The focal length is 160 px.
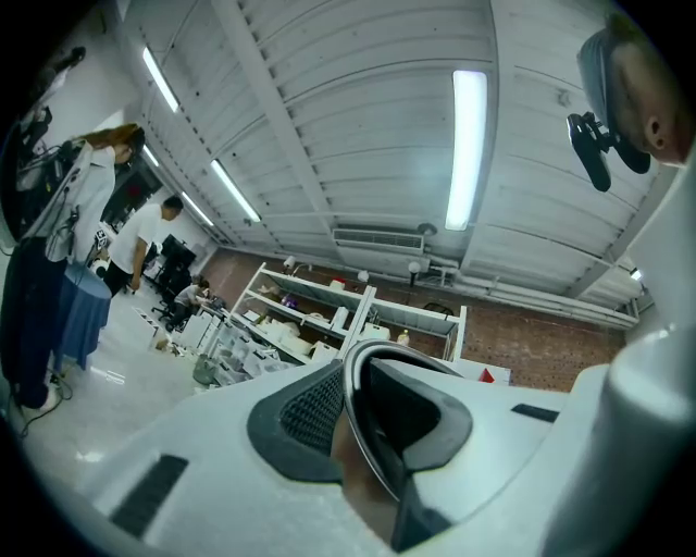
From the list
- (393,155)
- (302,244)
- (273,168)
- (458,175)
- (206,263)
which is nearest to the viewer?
(458,175)

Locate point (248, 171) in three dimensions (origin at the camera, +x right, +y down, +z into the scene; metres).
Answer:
(-1.692, -1.708, 2.072)

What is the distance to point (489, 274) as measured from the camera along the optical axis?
6.672 feet

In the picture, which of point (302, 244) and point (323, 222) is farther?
point (302, 244)

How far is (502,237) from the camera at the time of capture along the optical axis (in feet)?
4.89

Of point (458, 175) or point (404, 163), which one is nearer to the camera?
point (458, 175)

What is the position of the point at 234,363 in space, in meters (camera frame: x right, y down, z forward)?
(-1.491, 1.055, 1.632)

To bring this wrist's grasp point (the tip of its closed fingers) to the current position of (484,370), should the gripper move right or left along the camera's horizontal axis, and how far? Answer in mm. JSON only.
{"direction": "right", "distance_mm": 1106}

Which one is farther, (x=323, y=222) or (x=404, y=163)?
(x=323, y=222)

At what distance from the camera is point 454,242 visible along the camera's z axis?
187.6 cm

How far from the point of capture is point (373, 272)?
2.57 metres

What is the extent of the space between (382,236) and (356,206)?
532 millimetres

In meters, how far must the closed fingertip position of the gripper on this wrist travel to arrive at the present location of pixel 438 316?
1.57

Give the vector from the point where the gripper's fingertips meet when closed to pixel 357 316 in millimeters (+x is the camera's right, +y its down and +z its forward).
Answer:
(14, 330, 1550)

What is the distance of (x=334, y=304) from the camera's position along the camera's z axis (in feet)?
7.78

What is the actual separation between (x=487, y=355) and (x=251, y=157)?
412.7 cm

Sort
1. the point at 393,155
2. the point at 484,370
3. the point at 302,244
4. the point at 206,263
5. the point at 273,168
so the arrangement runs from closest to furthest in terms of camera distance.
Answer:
the point at 484,370 < the point at 393,155 < the point at 273,168 < the point at 302,244 < the point at 206,263

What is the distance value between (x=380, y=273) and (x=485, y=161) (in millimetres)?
1917

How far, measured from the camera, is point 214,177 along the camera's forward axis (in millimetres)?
2378

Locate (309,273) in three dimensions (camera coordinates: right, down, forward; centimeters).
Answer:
(-85.8, -9.5, 302.5)

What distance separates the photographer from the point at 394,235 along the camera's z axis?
6.333 ft

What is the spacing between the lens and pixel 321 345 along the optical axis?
1.63 m

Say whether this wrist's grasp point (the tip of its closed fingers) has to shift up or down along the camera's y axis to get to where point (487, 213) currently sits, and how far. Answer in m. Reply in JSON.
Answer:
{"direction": "up", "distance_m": 0.660}

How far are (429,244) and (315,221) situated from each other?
5.883ft

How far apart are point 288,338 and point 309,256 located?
1.93m

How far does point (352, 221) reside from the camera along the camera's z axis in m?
2.32

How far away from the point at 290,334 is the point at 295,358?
29.0 centimetres
